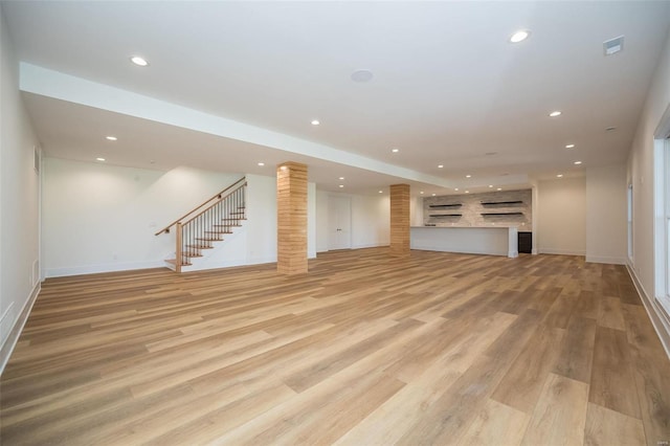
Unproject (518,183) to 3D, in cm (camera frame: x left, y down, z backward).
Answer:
(-633, -135, -953)

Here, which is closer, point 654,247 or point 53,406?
point 53,406

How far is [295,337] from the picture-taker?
2777 millimetres

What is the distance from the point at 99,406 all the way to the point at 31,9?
3017 millimetres

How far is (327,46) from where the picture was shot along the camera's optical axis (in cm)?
260

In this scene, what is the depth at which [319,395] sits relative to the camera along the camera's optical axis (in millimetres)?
1840

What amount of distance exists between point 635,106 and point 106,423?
6607 mm

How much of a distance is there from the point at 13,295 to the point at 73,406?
6.02ft

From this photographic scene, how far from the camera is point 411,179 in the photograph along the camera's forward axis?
873cm

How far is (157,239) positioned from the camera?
738cm

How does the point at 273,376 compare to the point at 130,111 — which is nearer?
the point at 273,376

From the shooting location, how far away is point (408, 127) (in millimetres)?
4766

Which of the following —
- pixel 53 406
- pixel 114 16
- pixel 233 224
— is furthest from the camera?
pixel 233 224

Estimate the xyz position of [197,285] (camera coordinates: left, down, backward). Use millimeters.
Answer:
(2575, 1165, -5176)

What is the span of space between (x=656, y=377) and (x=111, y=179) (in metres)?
9.40

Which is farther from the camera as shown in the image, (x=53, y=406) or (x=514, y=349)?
(x=514, y=349)

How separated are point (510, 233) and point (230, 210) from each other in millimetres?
9089

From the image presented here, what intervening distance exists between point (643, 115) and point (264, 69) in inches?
205

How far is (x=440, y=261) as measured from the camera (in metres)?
8.33

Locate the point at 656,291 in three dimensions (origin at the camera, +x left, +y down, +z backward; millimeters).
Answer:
(-3610, 769, -3104)

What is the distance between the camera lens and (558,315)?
134 inches

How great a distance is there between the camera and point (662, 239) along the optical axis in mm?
3057

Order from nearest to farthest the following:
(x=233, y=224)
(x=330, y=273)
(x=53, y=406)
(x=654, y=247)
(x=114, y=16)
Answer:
(x=53, y=406) → (x=114, y=16) → (x=654, y=247) → (x=330, y=273) → (x=233, y=224)
